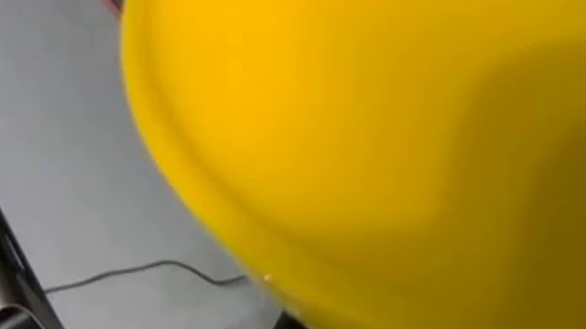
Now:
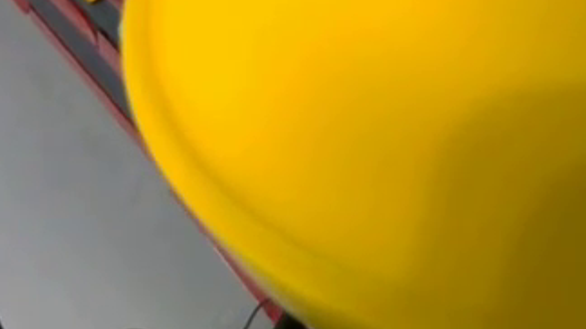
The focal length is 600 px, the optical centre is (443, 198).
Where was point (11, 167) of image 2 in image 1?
[43, 98]
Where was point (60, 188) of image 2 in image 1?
[91, 120]
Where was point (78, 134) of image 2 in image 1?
[106, 65]
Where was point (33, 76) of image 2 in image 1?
[60, 5]
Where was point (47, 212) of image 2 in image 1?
[79, 143]
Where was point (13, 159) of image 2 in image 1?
[44, 90]
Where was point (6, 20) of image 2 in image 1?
out of view
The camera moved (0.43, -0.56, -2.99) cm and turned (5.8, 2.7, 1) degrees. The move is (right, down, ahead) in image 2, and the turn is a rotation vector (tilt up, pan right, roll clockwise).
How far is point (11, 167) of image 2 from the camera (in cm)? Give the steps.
In image 1: (43, 98)
Lens distortion: small
Without the rotation = (43, 98) rotated by (-5.8, -2.7, -1) degrees = (4, 165)
Shift in x = 4 - 11 = -7 px, too small to triangulate
Depth by eye ≈ 148.9 cm
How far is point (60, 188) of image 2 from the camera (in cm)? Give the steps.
In image 1: (91, 120)
Lens distortion: small
Without the rotation = (91, 120) rotated by (-5.8, -2.7, -1) degrees = (54, 186)
Shift in x = 54 - 60 = -6 px, too small to triangulate
Depth by eye ≈ 144.9 cm
